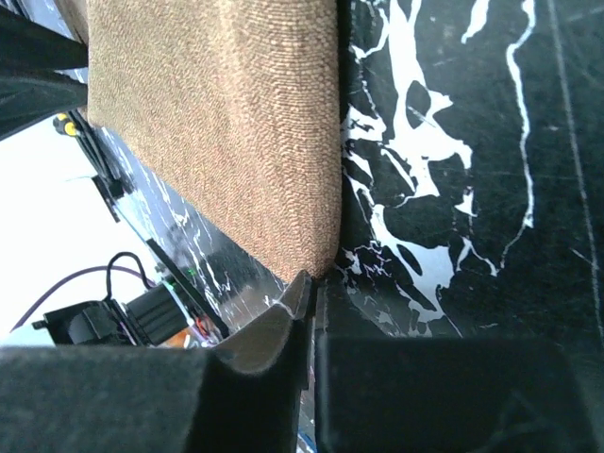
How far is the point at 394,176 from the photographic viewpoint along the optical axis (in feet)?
0.313

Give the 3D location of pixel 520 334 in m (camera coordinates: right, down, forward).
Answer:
(0.049, 0.024, 0.087)

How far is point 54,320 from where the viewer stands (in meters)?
0.426

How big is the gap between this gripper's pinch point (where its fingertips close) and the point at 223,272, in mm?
156

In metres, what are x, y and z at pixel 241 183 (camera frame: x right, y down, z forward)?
(-0.021, -0.015, 0.149)

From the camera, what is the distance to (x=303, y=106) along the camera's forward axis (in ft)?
0.320

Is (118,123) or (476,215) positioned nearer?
(476,215)

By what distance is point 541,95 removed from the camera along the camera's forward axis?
0.193ft

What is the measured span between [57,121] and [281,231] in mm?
479

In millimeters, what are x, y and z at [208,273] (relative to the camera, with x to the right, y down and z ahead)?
(-75, 38, 338)

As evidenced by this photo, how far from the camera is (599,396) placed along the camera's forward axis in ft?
0.252

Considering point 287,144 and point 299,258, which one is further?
point 299,258

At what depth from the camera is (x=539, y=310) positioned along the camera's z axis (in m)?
0.079

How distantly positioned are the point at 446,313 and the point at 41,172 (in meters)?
0.659

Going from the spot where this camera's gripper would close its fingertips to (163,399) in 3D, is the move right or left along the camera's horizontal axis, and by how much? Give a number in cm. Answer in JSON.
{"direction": "left", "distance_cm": 1.6}

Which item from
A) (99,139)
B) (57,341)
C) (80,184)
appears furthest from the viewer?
(80,184)

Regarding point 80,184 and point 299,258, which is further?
point 80,184

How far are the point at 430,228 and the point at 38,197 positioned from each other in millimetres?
675

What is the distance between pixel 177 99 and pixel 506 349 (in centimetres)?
15.7

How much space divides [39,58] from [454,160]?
0.859ft

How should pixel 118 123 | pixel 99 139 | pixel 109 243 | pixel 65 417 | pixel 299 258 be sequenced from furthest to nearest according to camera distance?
pixel 109 243 → pixel 99 139 → pixel 118 123 → pixel 299 258 → pixel 65 417

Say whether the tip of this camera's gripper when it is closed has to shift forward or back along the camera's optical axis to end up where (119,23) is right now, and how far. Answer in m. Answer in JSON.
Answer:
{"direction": "forward", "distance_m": 0.021}

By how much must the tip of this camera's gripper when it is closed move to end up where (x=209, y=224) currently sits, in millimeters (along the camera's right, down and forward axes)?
(-62, -21, 109)

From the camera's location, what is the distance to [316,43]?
0.087 metres

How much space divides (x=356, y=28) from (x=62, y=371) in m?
0.078

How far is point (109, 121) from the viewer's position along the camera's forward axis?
24.9 centimetres

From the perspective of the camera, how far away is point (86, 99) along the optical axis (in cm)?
25.5
